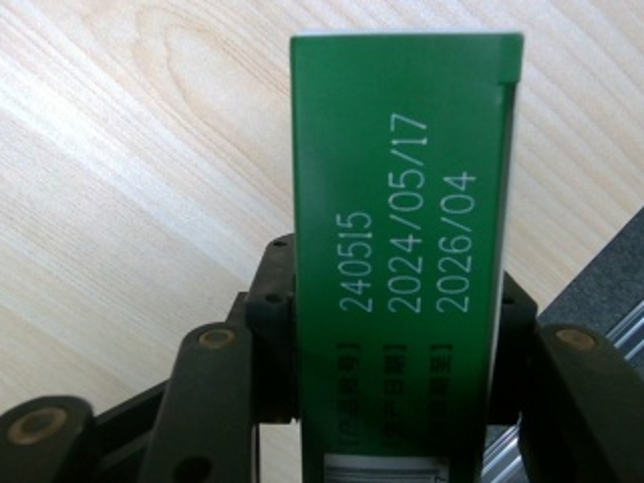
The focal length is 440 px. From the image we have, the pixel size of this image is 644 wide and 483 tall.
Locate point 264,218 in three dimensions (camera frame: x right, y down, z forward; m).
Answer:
(-0.026, -0.011, 0.201)

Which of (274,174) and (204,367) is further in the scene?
(274,174)

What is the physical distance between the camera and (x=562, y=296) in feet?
2.893

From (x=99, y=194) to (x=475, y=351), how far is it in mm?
183

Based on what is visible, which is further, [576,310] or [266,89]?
[576,310]

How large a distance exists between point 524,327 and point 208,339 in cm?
5.6

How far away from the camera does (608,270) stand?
0.867 m

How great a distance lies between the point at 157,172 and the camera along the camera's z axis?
0.641 feet

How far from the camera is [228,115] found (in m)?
0.189

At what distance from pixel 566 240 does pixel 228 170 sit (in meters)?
0.160

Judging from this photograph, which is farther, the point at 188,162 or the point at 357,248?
the point at 188,162

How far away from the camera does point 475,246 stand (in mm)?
63

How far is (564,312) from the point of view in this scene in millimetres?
891

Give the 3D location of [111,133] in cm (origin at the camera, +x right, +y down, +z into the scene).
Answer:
(-9.1, -4.7, 19.1)

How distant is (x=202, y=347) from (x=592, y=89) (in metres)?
0.197

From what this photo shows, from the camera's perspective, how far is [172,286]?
20.9 cm

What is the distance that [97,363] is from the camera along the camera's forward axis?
0.716 ft

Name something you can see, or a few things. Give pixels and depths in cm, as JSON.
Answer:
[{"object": "green carton", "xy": [403, 182], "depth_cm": 6.1}]
